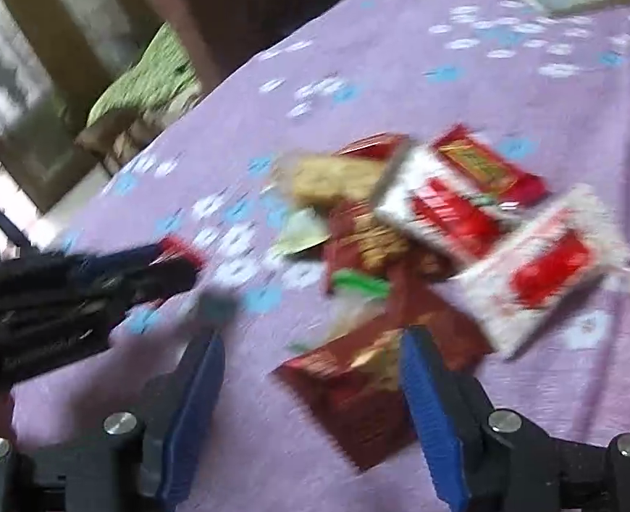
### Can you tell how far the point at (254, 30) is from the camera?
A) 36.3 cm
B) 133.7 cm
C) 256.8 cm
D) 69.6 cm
B

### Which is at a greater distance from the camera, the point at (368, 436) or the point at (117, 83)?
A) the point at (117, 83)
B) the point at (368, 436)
A

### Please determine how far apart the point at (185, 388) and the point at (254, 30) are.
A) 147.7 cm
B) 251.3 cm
A

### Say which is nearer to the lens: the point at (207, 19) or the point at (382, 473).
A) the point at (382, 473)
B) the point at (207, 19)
A

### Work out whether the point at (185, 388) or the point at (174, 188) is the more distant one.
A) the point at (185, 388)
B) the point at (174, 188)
B

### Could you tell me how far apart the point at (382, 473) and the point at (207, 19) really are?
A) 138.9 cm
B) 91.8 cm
A

